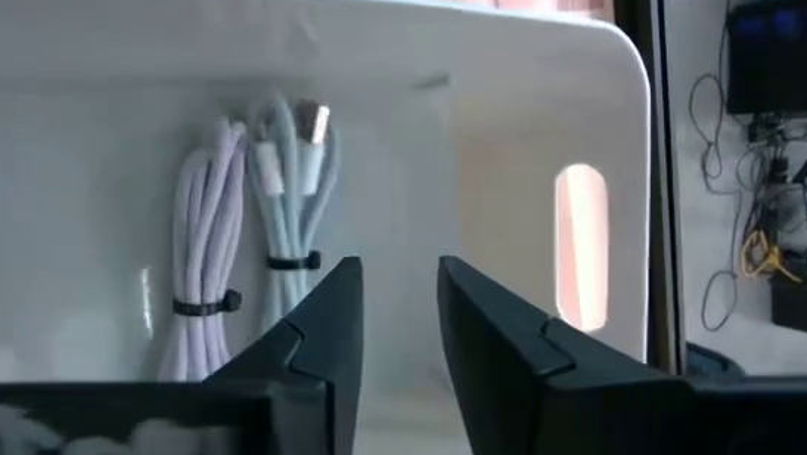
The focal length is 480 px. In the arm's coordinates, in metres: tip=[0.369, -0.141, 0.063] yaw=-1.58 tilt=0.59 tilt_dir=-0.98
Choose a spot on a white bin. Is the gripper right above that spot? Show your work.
White bin: at (61, 166)
Going straight down, the gripper lands at: (299, 246)
Offset right in the picture ≈ -0.072 m
Offset up in the picture ≈ 0.027 m
Picture right, in the arm's axes = (cos(yaw), sin(yaw)) = (cos(-1.58), sin(-1.58)) = (-0.009, -1.000)
Picture up, in the arm's axes = (-sin(yaw), cos(yaw)) = (1.000, -0.009)
Move = offset right · picture right + offset up · picture up = -0.072 · (-0.009, -1.000) + 0.027 · (1.000, -0.009) = (0.028, 0.072) m
Goal = tip + move = (0.369, -0.141) + (0.028, 0.072) = (0.397, -0.069) m
Length of the move = √(0.028² + 0.072²) = 0.077 m
Lined up (within 0.02 m)? 0.077 ≥ 0.02, so no
